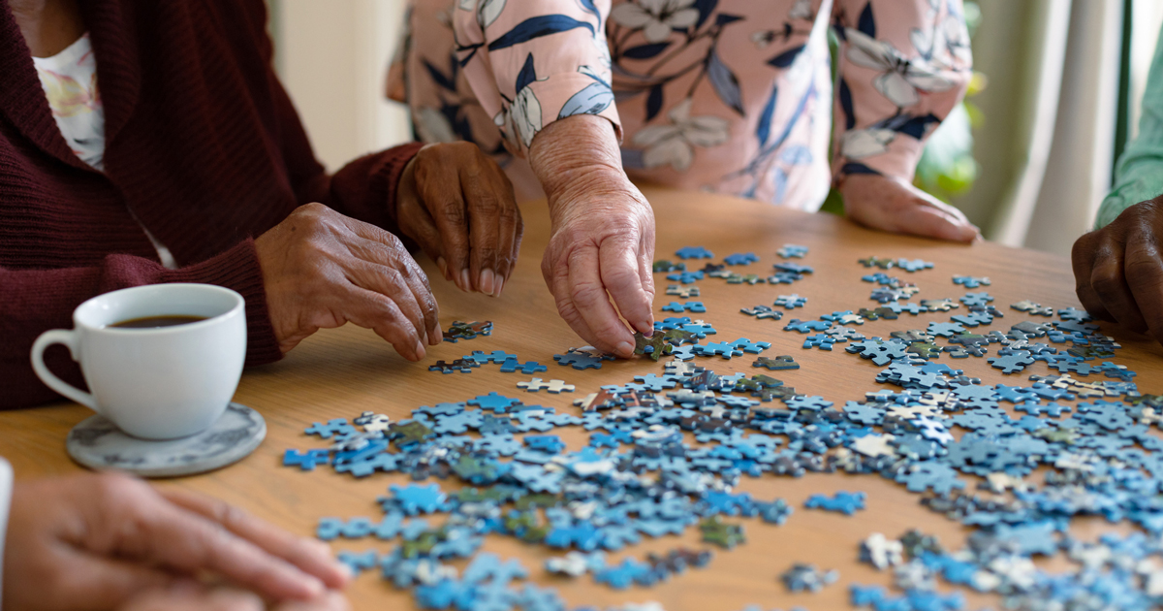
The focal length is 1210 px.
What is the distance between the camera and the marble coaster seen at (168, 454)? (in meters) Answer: 0.642 m
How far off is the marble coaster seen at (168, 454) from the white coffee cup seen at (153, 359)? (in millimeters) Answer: 59 mm
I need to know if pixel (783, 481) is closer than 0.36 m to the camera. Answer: no
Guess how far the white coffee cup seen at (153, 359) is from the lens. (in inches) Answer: 24.2 in
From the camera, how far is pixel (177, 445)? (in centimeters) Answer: 65.1 cm
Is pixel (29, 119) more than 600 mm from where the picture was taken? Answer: yes
